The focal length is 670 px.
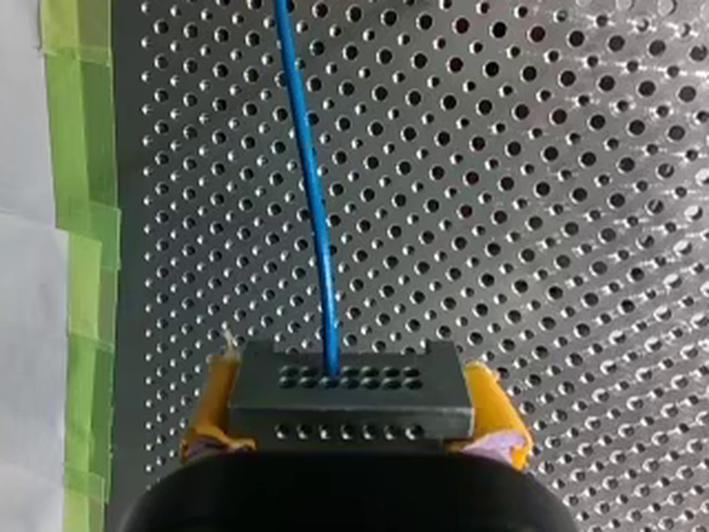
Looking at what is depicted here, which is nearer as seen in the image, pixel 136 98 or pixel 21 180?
pixel 136 98

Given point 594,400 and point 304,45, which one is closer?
point 304,45

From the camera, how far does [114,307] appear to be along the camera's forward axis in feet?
1.602

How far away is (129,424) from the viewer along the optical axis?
52.1 centimetres

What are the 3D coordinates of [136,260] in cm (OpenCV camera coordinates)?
(-15.4, -0.4, 47.0)

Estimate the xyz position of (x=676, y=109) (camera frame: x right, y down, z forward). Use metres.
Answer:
(0.167, -0.081, 0.354)

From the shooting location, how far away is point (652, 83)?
1.162 feet

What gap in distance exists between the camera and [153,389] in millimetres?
503

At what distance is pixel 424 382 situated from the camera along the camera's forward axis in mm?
115

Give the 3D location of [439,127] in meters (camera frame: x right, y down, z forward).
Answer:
(0.049, -0.080, 0.387)

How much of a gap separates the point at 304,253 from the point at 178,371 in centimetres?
14.3

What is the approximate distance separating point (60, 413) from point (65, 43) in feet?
0.949

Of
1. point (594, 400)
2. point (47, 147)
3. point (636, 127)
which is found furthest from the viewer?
point (47, 147)

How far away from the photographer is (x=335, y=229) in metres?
0.423

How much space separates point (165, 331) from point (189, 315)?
2.6 cm

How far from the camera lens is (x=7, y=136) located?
0.465 meters

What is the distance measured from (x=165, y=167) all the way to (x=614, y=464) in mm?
349

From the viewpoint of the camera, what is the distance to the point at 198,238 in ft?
1.480

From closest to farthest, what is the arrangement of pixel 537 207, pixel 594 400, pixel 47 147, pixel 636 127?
pixel 636 127, pixel 537 207, pixel 594 400, pixel 47 147

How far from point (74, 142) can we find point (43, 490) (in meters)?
0.316

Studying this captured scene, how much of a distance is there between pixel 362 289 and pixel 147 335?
0.172m

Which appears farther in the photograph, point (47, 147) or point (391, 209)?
point (47, 147)

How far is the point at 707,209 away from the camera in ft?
1.200
